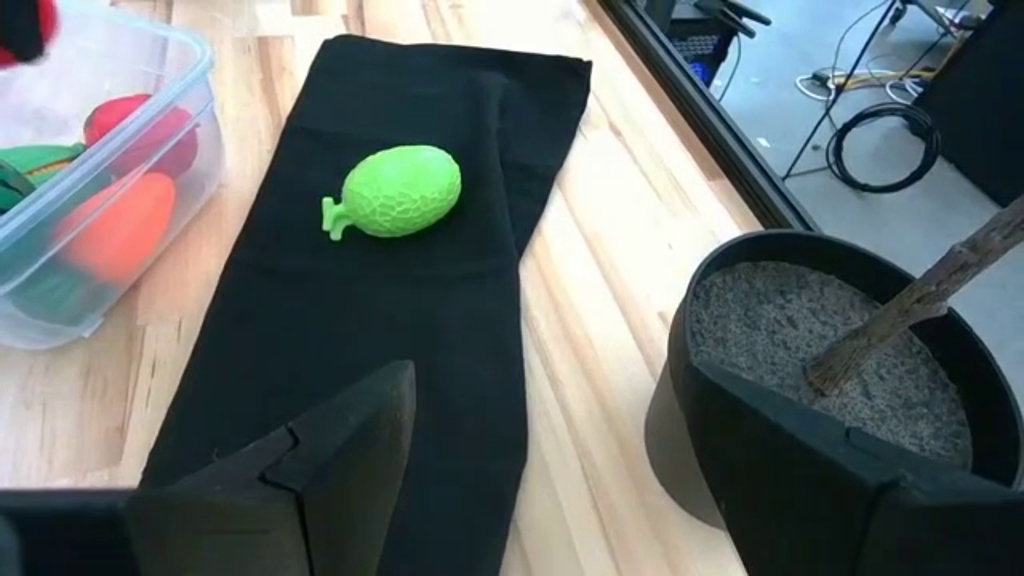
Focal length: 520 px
the light green bumpy fruit located at x=397, y=192 grasp width: 6.6cm
viewer distance to the plant pot located at x=832, y=384: 18.7cm
the light green bumpy fruit located at x=397, y=192 depth from viewpoint: 28.6cm
